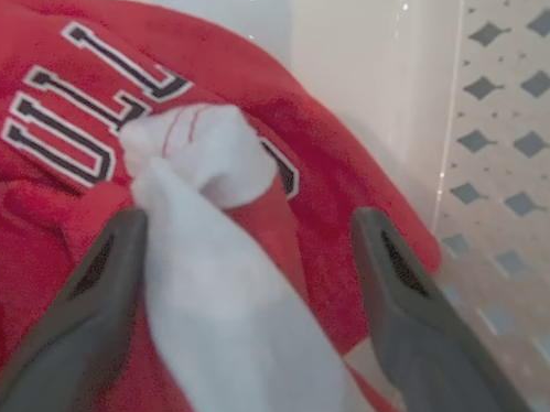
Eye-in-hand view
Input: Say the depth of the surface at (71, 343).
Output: 7.6cm
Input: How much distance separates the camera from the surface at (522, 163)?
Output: 11.1cm
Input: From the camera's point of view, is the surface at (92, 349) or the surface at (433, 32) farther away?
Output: the surface at (433, 32)
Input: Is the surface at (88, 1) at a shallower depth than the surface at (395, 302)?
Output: no
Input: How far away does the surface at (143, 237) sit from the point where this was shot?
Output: 9.9cm
